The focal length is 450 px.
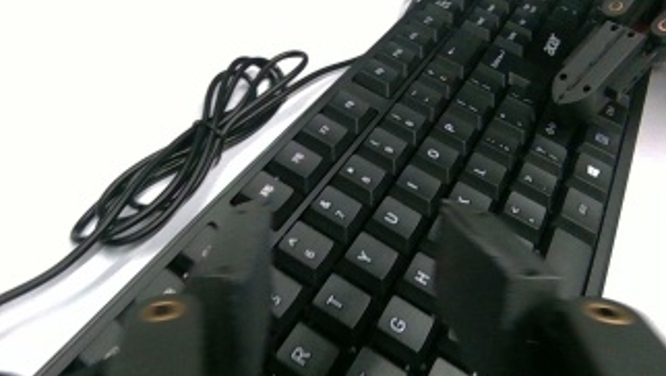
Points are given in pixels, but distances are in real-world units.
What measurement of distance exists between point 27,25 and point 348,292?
0.705 ft

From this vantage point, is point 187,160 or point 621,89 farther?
point 621,89

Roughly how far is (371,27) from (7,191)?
20.0 centimetres

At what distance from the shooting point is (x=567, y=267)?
15.7 cm

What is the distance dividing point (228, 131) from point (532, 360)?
145 millimetres

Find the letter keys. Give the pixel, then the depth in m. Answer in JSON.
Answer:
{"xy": [365, 259], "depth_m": 0.144}

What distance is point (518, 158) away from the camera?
0.192 meters

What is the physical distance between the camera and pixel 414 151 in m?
0.185

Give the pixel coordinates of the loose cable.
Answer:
[189, 153]

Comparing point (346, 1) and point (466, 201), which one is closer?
point (466, 201)

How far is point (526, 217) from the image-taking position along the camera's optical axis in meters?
0.167

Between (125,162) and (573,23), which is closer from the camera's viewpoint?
(125,162)

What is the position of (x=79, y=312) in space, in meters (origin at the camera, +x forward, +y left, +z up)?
(0.139, 0.082, -0.040)

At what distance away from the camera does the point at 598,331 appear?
0.062 meters

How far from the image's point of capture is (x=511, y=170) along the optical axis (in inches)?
7.31

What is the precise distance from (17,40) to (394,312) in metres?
0.220

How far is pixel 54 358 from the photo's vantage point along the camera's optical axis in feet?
0.339

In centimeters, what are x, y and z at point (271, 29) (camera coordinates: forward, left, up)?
(25.1, 3.4, 8.7)

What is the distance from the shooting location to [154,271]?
0.432ft
